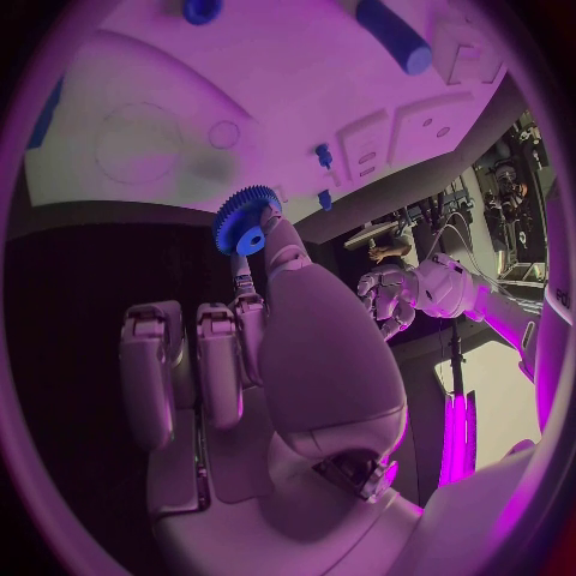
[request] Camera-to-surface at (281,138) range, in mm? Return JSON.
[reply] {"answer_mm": 118}
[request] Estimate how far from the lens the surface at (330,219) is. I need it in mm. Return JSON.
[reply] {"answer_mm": 401}
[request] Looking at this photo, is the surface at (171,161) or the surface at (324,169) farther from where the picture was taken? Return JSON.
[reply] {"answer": "surface at (324,169)"}
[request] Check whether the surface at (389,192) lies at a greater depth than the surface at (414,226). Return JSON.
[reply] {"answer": false}
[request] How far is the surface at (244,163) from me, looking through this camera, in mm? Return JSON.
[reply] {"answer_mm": 132}
